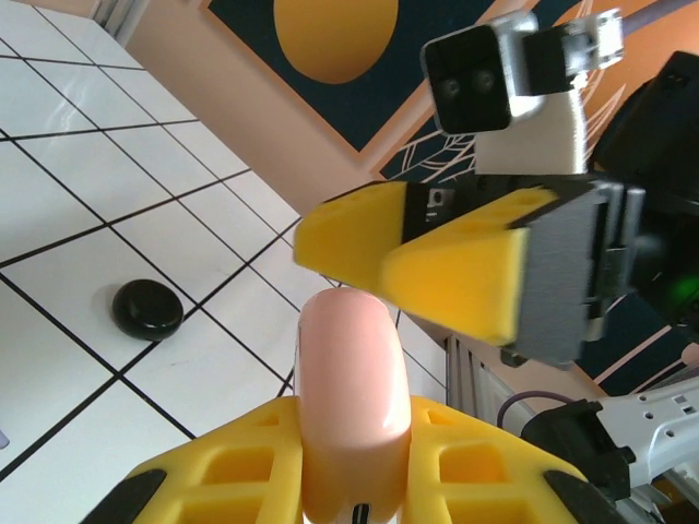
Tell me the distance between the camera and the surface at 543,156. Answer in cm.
The depth is 17.8 cm.
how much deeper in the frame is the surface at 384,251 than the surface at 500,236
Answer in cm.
The gap is 7.9 cm.
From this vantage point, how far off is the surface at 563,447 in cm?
It's 37.3 cm away.
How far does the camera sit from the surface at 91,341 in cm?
Roughly 27.6 cm from the viewpoint.
